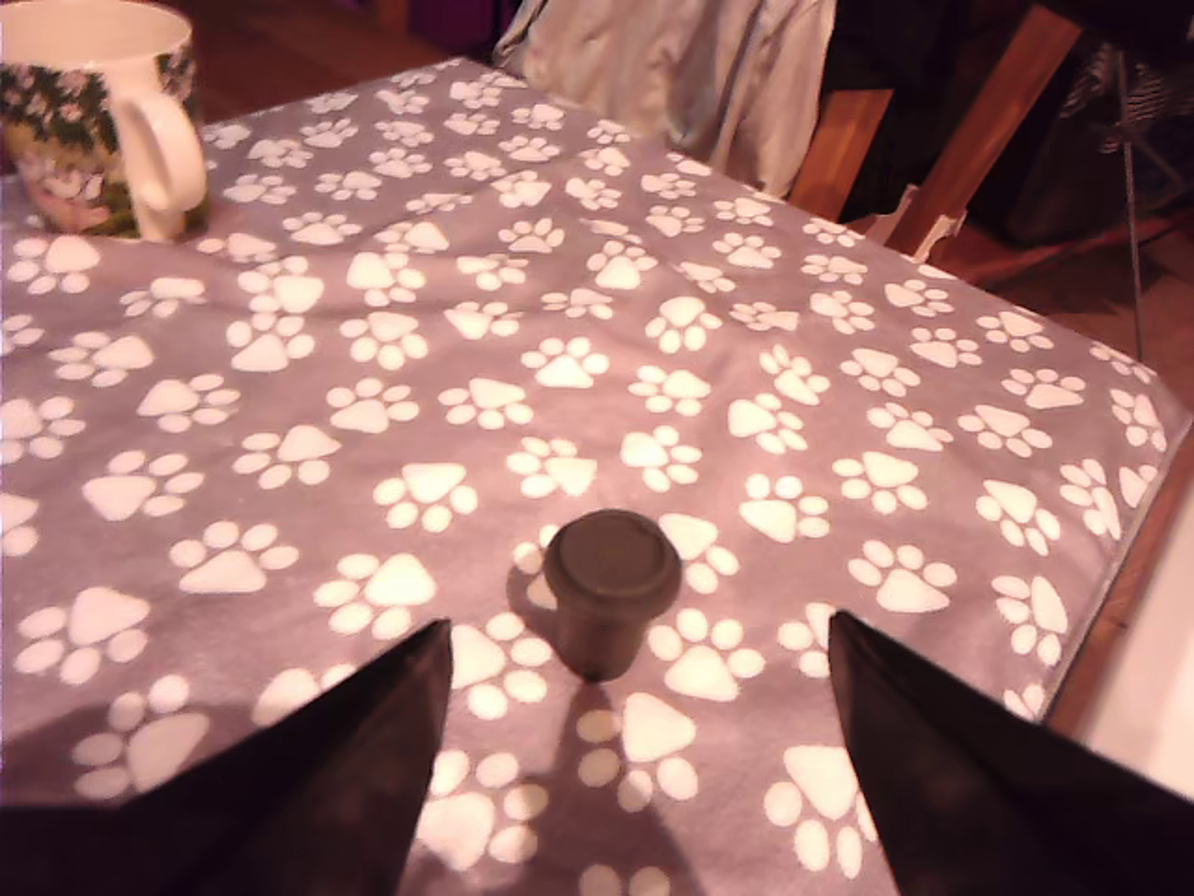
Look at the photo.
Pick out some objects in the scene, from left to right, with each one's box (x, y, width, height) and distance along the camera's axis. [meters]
- floral ceramic mug: [0, 0, 207, 241]; 0.325 m
- paw print tablecloth: [0, 62, 1190, 834]; 0.346 m
- beige cloth: [494, 0, 342, 196]; 0.607 m
- black bottle stopper: [545, 510, 136, 171]; 0.210 m
- wooden chair: [789, 90, 103, 130]; 0.586 m
- wooden chair: [886, 6, 194, 248]; 0.672 m

